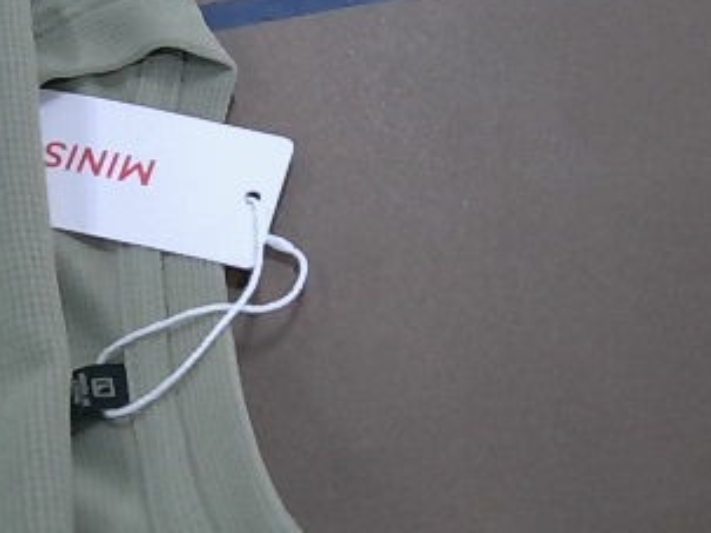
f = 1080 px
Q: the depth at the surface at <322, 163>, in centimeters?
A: approximately 28.0 centimeters
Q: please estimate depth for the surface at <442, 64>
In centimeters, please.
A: approximately 29.7 centimeters
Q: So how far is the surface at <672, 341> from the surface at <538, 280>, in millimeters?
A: approximately 34 millimeters
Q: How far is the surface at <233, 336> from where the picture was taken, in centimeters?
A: approximately 25.4 centimeters
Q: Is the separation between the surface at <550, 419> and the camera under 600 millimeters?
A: yep
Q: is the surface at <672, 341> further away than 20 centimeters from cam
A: yep
